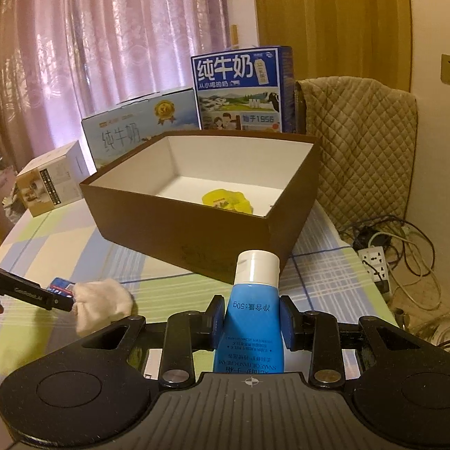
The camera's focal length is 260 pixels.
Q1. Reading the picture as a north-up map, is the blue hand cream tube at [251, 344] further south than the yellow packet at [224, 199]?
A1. yes

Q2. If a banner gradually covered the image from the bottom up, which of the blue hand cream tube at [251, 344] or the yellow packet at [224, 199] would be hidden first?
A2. the blue hand cream tube

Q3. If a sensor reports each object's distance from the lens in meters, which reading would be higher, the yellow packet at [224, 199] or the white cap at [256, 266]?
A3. the yellow packet

